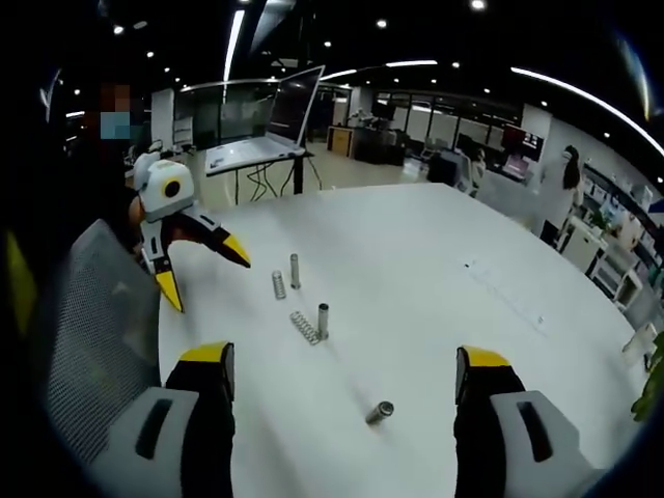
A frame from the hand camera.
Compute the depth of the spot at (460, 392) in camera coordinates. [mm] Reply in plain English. The spot at (460, 392) is at a depth of 74 mm.
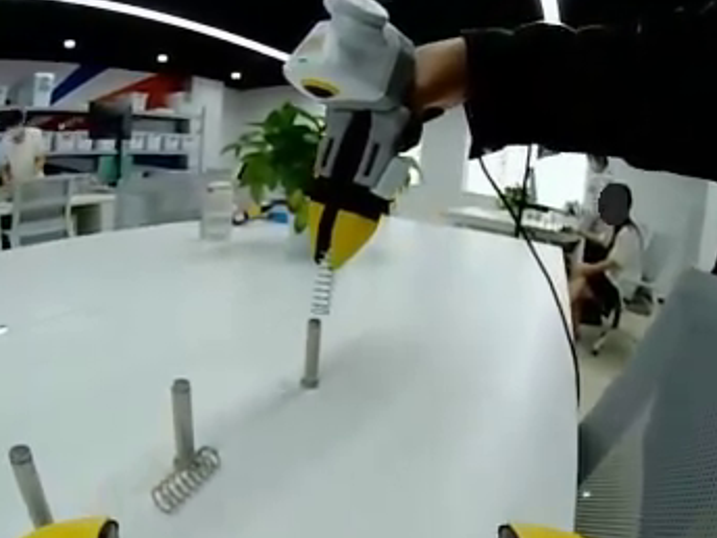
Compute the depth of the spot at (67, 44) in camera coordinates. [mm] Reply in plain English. The spot at (67, 44) is at a depth of 4323 mm.
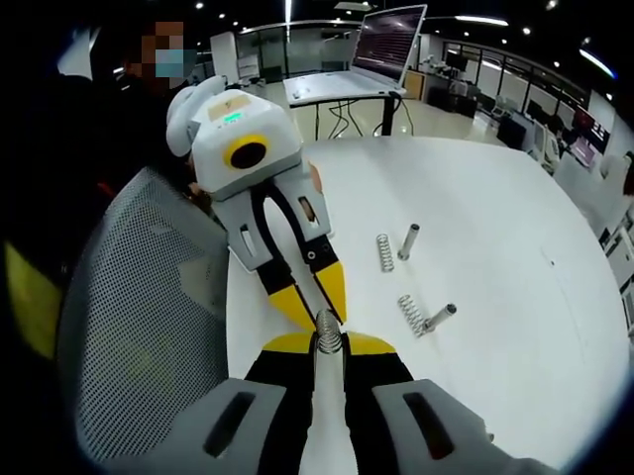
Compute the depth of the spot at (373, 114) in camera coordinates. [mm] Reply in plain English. The spot at (373, 114) is at a depth of 2702 mm.
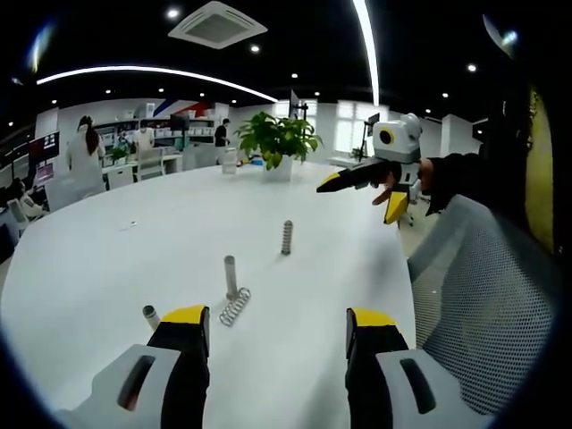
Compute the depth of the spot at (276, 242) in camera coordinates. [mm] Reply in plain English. The spot at (276, 242) is at a depth of 347 mm.
